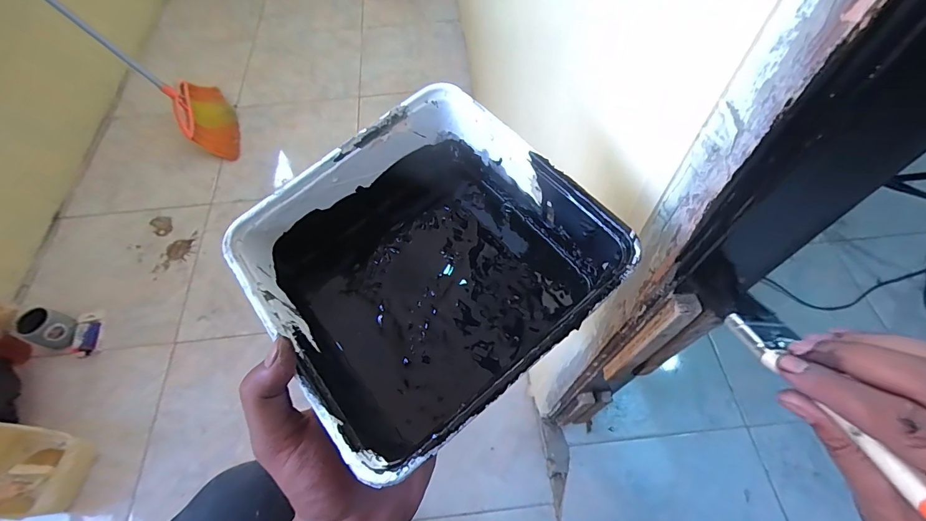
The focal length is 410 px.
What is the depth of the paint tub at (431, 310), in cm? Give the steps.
Opposite edges: (342, 459), (617, 216)
Actual size: about 24.9 cm
Apparent size = sqrt((617 - 342)^2 + (459 - 216)^2) = 367 px
Depth = focal length * actual size / apparent size = 410 * 24.9 / 367 = 27.8 cm
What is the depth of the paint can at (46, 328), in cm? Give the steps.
Opposite edges: (15, 321), (74, 335)
Actual size: about 13.3 cm
Apparent size = sqrt((74 - 15)^2 + (335 - 321)^2) = 61 px
Depth = focal length * actual size / apparent size = 410 * 13.3 / 61 = 89.4 cm
